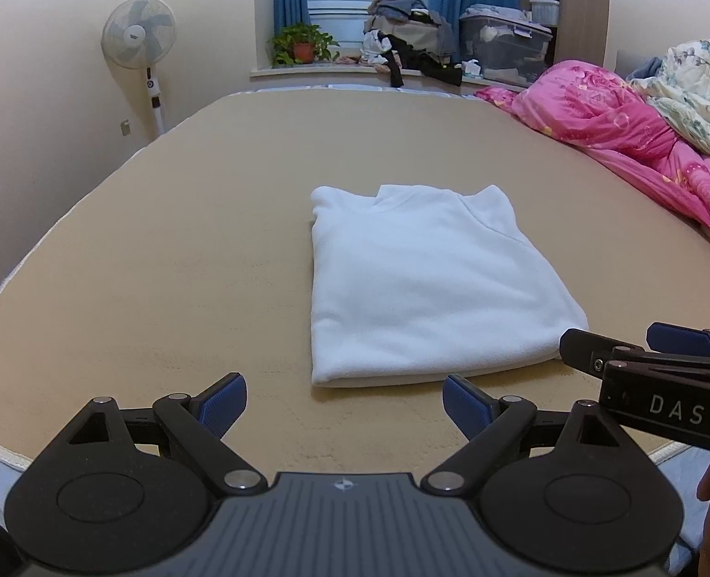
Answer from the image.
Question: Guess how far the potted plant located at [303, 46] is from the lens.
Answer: Approximately 178.9 cm.

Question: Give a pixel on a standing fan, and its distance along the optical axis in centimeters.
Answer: [139, 39], 113.9 cm

